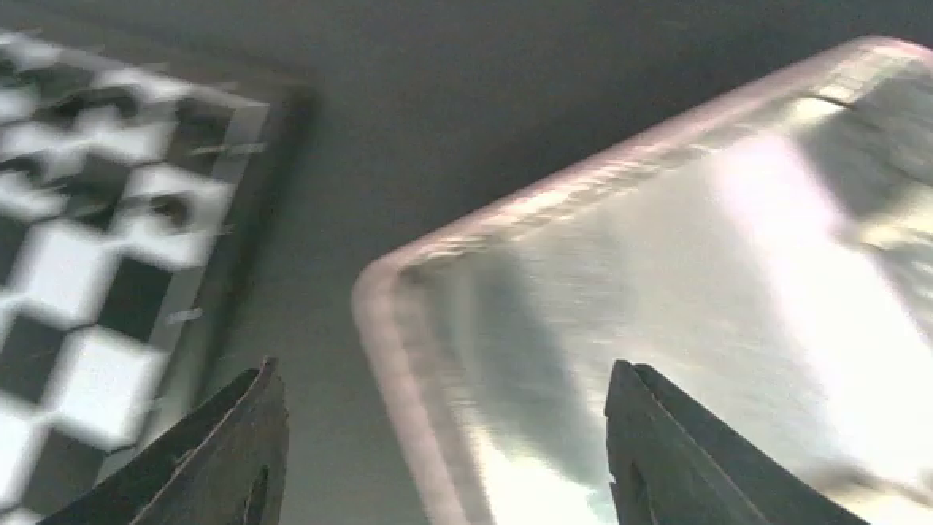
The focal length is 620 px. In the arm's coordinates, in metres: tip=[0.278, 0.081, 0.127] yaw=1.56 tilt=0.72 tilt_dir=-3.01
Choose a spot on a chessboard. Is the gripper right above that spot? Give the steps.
Chessboard: at (97, 183)
Going straight down, the gripper lands at: (487, 372)
Gap right in the image ≈ -0.144 m
Gap up in the image ≈ 0.066 m
Image right, in the arm's axes = (cos(yaw), sin(yaw)) = (cos(1.56), sin(1.56)) = (0.011, 1.000)
Image up, in the arm's axes = (-sin(yaw), cos(yaw)) = (-1.000, 0.011)
Move = gap right × image right + gap up × image up = -0.144 × (0.011, 1.000) + 0.066 × (-1.000, 0.011) = (-0.068, -0.143) m
New position = tip + move = (0.278, 0.081) + (-0.068, -0.143) = (0.210, -0.062) m
Length of the move = √((-0.068)² + (-0.143)²) = 0.158 m
Lined up (within 0.02 m)? 0.158 ≥ 0.02, so no
